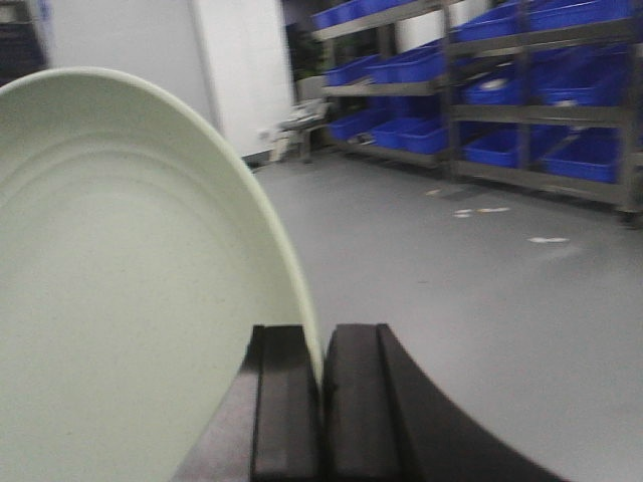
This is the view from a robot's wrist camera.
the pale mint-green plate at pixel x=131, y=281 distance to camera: 191 mm
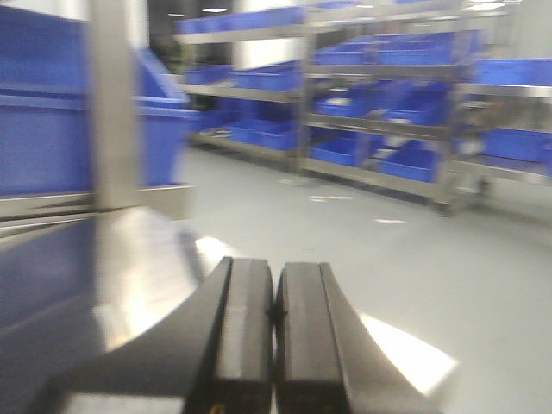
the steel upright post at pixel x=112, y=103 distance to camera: 660 mm
